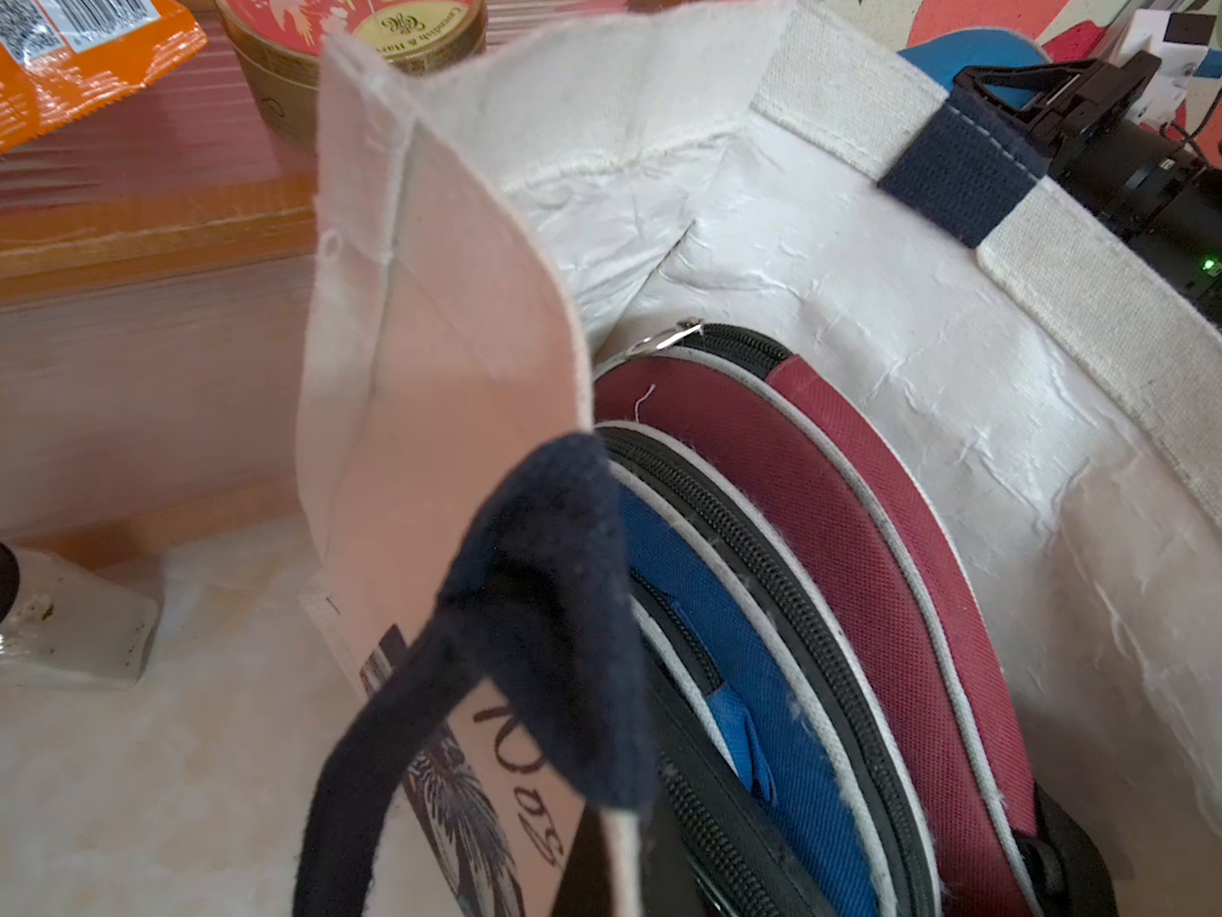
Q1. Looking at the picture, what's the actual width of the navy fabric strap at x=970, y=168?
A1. 3.1 centimetres.

